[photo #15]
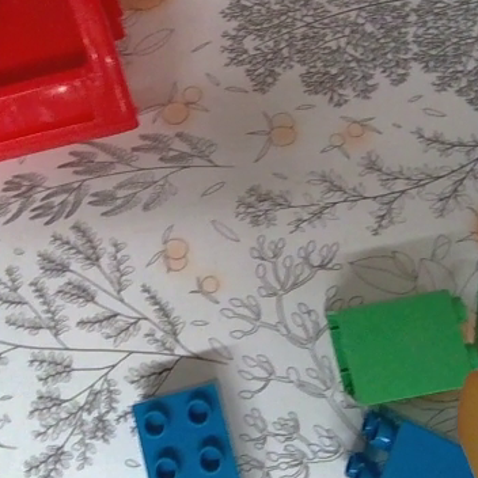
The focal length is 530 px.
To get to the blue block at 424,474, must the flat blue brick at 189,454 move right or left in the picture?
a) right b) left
a)
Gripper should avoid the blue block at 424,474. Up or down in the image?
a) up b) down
a)
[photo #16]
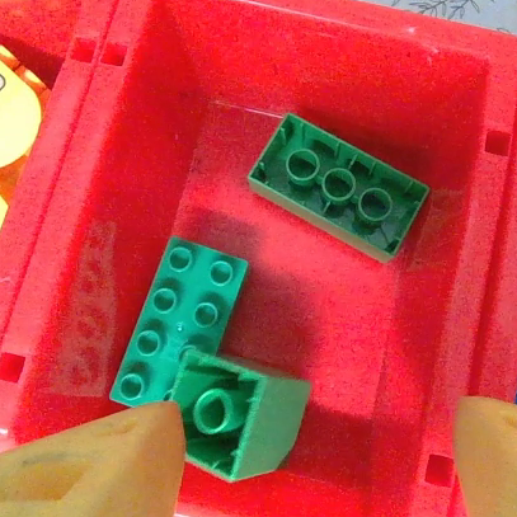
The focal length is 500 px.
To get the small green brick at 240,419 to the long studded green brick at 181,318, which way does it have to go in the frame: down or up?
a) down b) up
b)
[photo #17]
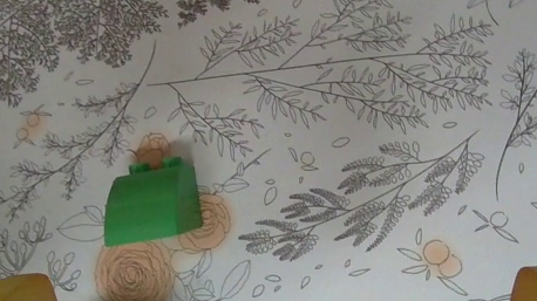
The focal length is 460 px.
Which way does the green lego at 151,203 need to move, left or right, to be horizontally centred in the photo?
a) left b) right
b)
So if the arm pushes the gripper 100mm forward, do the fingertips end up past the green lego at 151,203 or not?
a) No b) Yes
b)
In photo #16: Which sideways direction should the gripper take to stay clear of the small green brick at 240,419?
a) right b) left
a)
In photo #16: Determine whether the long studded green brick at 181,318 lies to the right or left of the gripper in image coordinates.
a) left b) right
a)
